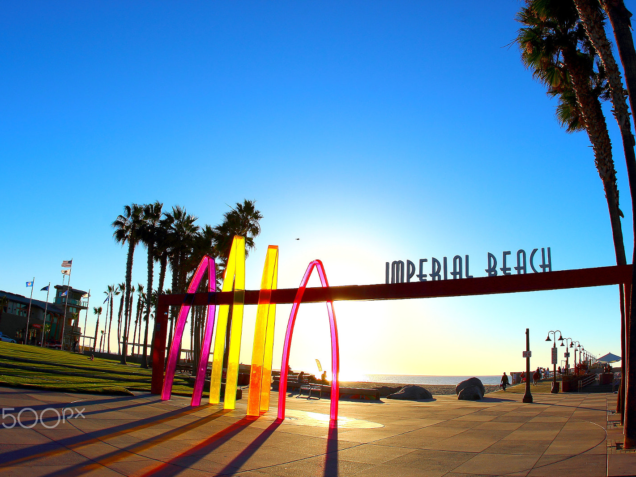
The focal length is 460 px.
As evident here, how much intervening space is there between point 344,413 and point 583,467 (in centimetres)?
1075

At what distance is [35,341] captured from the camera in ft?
237

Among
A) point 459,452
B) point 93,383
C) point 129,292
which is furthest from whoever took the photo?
point 129,292

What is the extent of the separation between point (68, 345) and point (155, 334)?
217 ft

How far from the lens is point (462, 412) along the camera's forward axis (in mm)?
19426

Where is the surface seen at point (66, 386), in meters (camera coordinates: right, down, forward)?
(-9.81, 5.80, 18.26)

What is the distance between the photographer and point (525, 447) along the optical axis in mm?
10835

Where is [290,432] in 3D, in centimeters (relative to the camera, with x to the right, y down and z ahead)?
(-75, 534, 1271)

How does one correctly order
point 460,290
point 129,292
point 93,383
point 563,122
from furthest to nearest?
point 129,292, point 93,383, point 563,122, point 460,290

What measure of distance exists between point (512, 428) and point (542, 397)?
1656 cm

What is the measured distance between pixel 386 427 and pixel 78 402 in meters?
9.77

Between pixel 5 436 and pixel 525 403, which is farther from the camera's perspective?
pixel 525 403

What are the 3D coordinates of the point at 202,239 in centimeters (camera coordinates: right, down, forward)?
(-877, 10, 3510)

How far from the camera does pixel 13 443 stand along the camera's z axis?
28.6ft

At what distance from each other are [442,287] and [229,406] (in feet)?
28.8

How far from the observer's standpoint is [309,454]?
999 cm

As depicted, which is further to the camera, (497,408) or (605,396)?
(605,396)

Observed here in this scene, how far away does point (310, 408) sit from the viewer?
19532 mm

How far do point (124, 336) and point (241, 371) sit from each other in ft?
41.7

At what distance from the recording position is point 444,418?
17.2 metres

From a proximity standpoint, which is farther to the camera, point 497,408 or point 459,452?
point 497,408

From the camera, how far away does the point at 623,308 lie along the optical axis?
14.8m

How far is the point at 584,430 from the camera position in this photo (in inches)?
512
